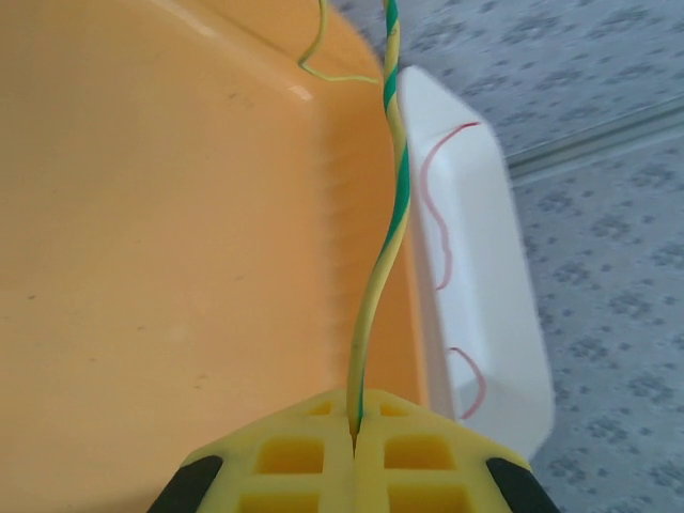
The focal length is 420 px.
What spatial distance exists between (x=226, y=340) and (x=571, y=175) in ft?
2.014

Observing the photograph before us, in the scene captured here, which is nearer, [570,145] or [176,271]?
[176,271]

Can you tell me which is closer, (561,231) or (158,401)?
(158,401)

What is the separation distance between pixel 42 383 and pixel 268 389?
12.2cm

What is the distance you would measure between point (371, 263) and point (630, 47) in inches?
14.65

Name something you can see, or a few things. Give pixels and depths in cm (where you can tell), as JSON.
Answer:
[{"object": "striped cable", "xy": [400, 215]}, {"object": "white tray", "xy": [481, 268], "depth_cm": 53.5}, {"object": "orange tray", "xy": [161, 214], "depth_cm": 22.8}]

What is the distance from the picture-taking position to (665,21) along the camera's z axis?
396mm

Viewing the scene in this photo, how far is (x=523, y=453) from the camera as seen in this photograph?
39.8 cm

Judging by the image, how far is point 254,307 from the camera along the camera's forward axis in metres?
0.265

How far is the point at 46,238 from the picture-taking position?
0.182 metres

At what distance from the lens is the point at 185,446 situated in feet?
0.696

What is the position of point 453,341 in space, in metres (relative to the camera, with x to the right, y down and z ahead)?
(0.121, 0.096, 0.477)

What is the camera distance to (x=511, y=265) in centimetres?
51.4

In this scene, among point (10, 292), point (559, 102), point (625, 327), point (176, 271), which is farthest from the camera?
point (625, 327)

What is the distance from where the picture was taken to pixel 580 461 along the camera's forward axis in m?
0.616

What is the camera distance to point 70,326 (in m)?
0.183

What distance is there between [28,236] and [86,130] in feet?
0.200

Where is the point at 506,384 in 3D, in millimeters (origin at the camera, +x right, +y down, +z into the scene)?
(193, 154, 506)
